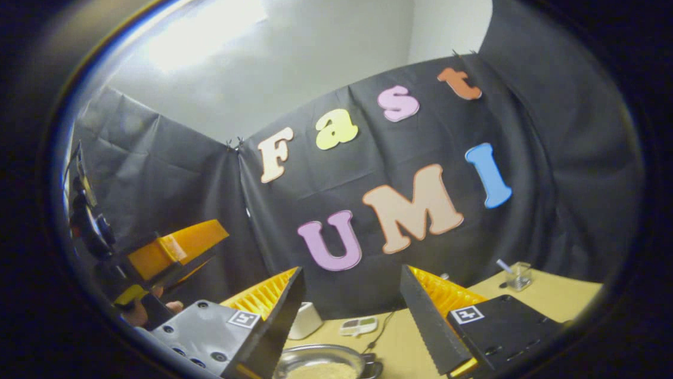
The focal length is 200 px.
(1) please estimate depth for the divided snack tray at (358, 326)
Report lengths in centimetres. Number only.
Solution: 61.3
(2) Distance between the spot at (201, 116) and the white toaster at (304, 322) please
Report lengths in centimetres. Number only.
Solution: 241.4
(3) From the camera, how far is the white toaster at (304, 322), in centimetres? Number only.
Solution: 61.9
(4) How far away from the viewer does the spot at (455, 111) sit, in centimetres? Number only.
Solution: 77.5
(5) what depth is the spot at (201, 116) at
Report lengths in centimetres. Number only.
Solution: 169.0
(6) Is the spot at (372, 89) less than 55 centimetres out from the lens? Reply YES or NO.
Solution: NO
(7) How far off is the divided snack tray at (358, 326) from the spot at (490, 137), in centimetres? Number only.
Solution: 116.1
